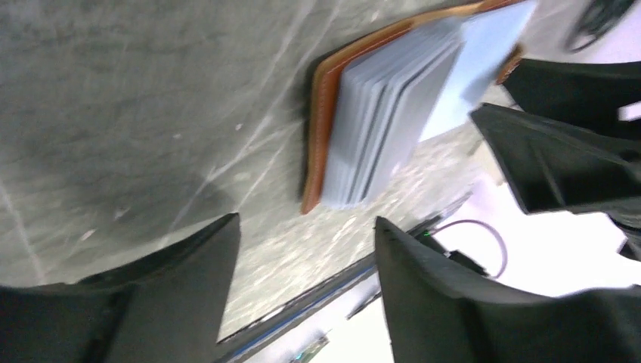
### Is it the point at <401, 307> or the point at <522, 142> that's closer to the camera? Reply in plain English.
Between the point at <401, 307> and the point at <522, 142>, the lens is nearest to the point at <401, 307>.

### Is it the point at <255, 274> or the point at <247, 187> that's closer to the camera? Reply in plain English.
Between the point at <255, 274> and the point at <247, 187>, the lens is nearest to the point at <247, 187>.

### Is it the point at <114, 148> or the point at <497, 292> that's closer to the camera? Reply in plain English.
Between the point at <114, 148> and the point at <497, 292>, the lens is nearest to the point at <497, 292>.

